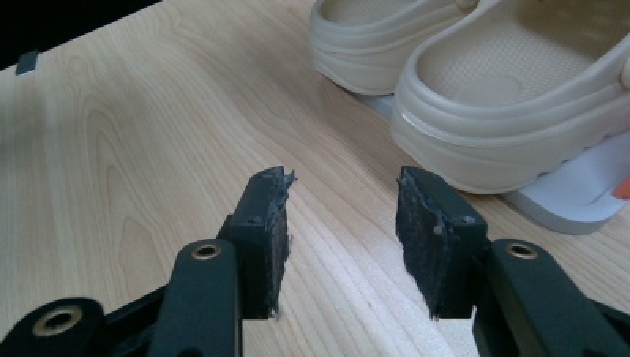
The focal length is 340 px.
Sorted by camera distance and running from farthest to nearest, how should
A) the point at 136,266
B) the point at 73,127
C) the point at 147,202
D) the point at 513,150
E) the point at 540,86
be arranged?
the point at 73,127 > the point at 147,202 > the point at 136,266 > the point at 540,86 > the point at 513,150

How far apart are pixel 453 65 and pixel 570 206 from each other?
0.095m

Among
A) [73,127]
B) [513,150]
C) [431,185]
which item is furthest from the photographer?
[73,127]

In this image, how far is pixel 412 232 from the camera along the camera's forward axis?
9.2cm

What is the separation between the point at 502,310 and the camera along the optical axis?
62 mm

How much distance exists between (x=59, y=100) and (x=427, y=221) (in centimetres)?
39.0

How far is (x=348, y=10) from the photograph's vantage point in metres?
0.245

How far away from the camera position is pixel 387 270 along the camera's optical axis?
0.178m

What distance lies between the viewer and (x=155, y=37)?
383 mm

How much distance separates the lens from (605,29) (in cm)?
21.2

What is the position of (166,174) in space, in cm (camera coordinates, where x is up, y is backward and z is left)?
(0.3, -24.8, 10.8)

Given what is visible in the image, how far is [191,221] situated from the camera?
219 millimetres

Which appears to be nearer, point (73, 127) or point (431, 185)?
point (431, 185)

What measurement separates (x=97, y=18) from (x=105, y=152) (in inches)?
10.45

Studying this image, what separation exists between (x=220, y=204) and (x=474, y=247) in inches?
7.00

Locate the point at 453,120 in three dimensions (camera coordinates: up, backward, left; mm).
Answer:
(26, -153, -62)

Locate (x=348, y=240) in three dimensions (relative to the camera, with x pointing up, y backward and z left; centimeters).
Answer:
(-3.5, -19.2, -1.9)

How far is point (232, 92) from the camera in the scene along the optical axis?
296 mm

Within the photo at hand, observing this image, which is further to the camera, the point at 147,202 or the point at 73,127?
the point at 73,127

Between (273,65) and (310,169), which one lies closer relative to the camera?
(310,169)

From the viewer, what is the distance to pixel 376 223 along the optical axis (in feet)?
0.642

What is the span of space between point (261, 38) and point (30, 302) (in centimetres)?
28.1

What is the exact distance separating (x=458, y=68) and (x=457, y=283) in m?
0.154
